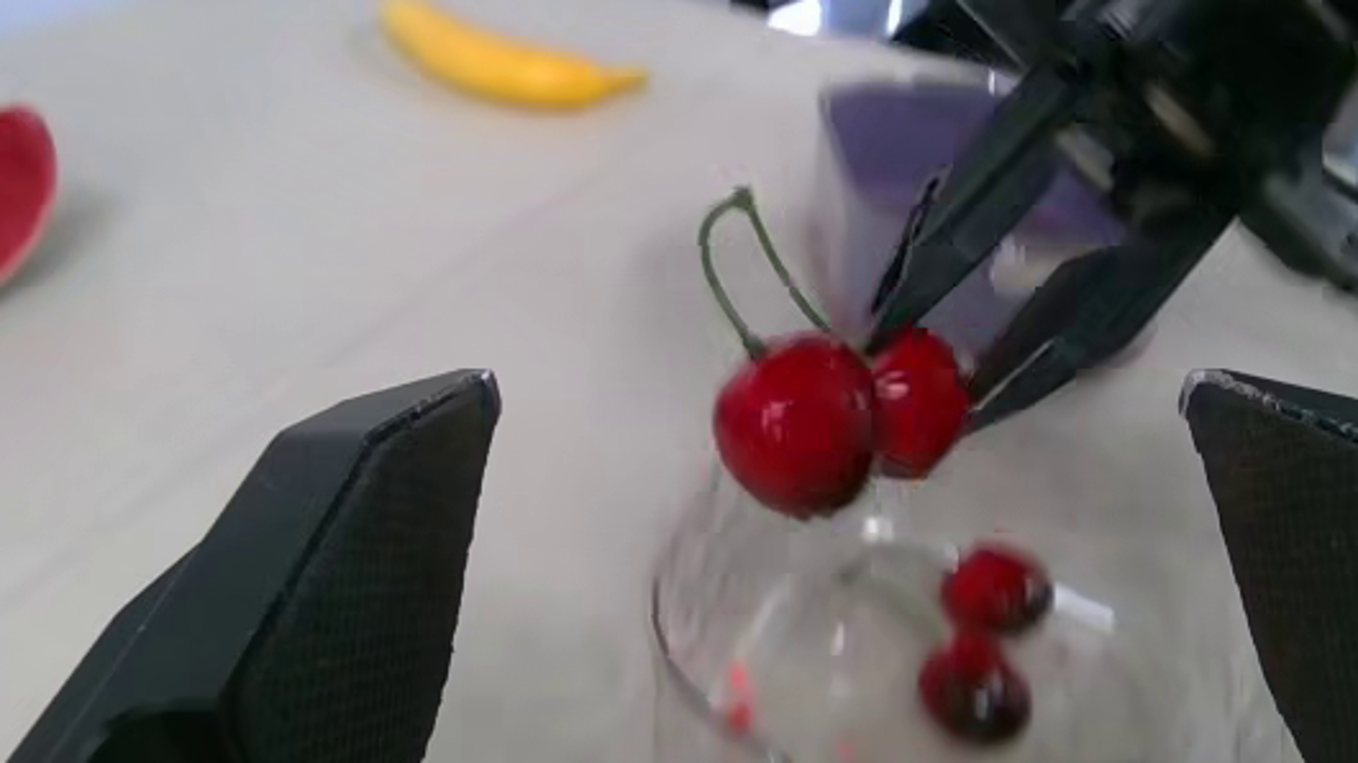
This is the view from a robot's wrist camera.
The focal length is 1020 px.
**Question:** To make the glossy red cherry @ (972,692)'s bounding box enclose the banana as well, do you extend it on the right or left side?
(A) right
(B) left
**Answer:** (B)

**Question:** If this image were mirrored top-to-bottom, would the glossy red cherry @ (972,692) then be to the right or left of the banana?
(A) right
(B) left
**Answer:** (A)

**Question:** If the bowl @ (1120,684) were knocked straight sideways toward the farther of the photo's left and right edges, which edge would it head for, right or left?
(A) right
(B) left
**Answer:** (B)

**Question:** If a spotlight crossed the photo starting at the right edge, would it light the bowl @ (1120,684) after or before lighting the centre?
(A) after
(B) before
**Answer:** (B)

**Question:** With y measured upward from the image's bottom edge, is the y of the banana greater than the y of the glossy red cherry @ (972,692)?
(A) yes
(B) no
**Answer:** (A)

